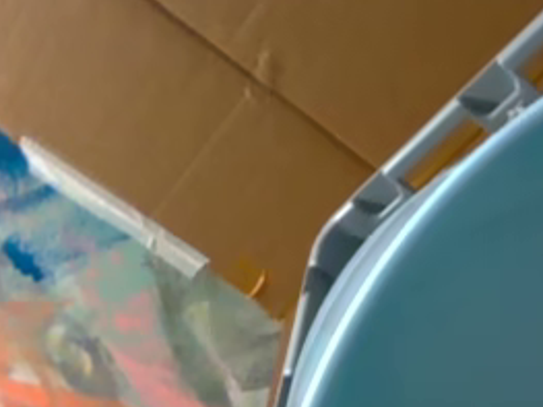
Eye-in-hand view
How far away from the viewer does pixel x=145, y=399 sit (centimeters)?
88.8
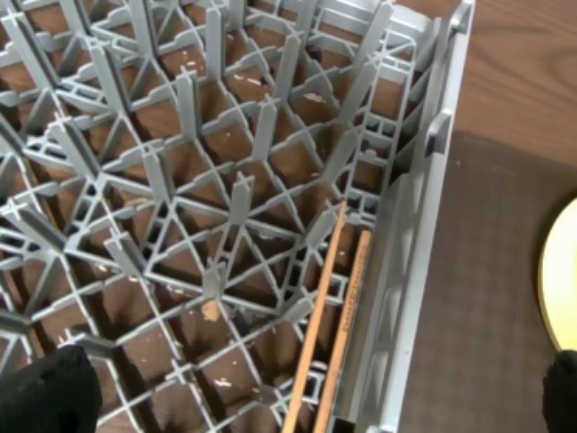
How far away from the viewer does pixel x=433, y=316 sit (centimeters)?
36.9
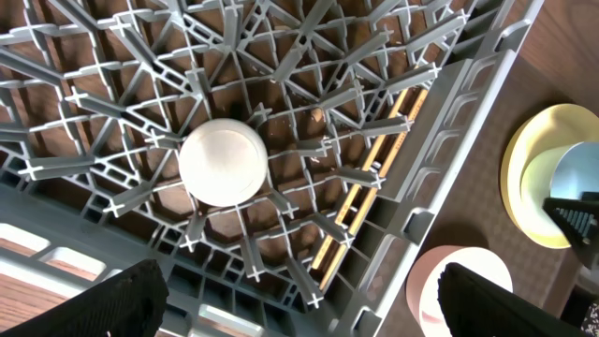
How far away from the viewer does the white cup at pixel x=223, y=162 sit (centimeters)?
19.6
